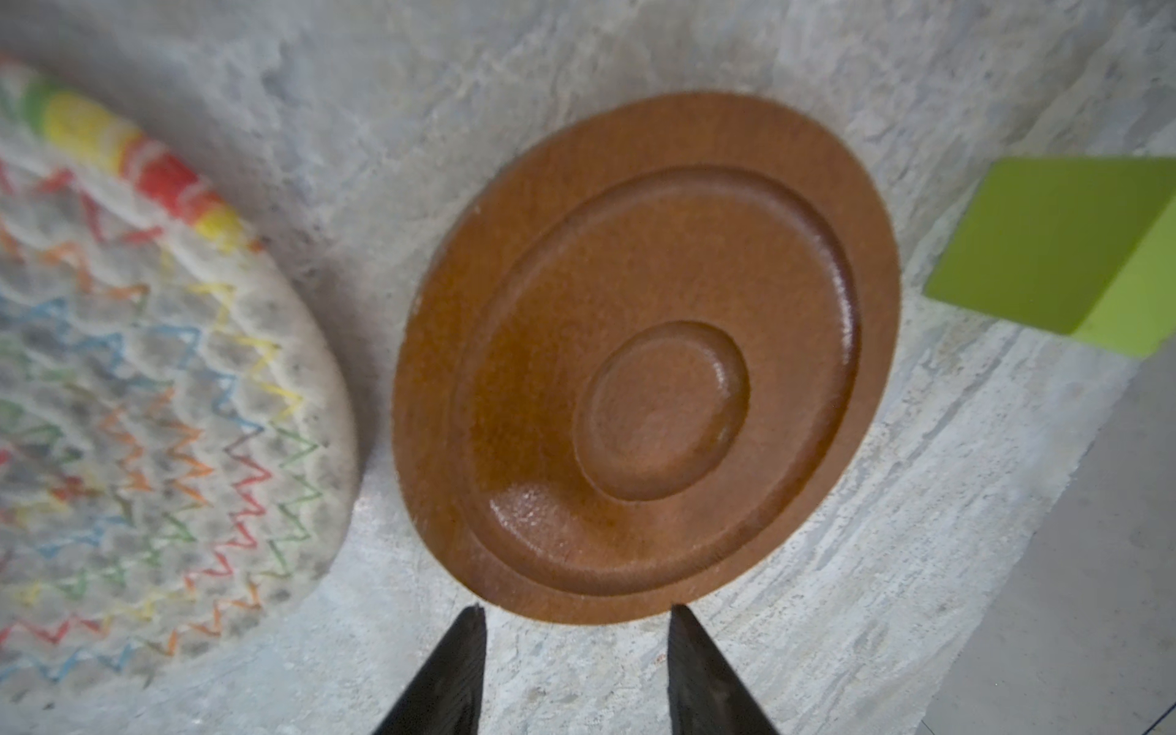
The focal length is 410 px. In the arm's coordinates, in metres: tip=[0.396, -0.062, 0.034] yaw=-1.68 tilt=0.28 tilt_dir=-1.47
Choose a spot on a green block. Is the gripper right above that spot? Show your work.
Green block: at (1057, 248)
Spot straight below the gripper: (564, 594)
Error right in the picture ≈ 0.099 m
Error up in the picture ≈ 0.075 m
Picture right, in the arm's axes = (cos(yaw), sin(yaw)) = (cos(-1.68), sin(-1.68)) = (-0.109, -0.994)
Picture up, in the arm's axes = (-sin(yaw), cos(yaw)) = (0.994, -0.109)
Move = error right × picture right + error up × picture up = 0.099 × (-0.109, -0.994) + 0.075 × (0.994, -0.109) = (0.064, -0.107) m
Goal = tip + move = (0.396, -0.062) + (0.064, -0.107) = (0.460, -0.169) m
Distance to move = √(0.064² + (-0.107)²) = 0.125 m
Lined up (within 0.02 m)? 0.125 ≥ 0.02, so no
